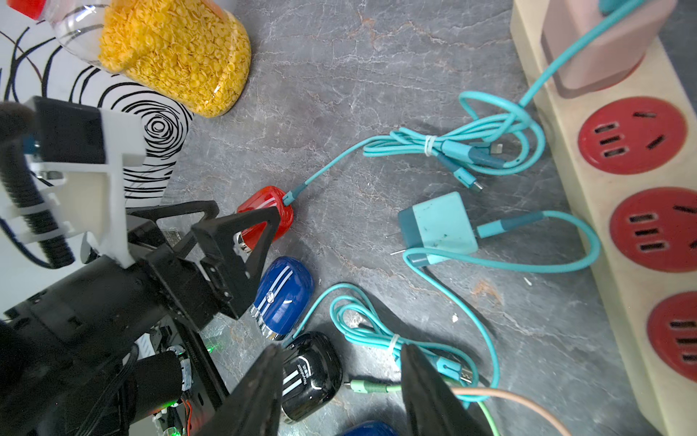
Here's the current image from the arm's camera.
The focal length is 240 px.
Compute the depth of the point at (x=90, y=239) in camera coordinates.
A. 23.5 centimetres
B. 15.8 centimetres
B
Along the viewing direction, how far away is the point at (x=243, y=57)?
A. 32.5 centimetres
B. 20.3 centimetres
A
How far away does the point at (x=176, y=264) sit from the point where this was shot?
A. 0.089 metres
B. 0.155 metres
B
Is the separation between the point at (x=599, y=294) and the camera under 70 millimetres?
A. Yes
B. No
B
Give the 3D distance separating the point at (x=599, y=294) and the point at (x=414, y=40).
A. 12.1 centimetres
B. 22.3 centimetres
B
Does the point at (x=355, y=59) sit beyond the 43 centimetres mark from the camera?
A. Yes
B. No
B
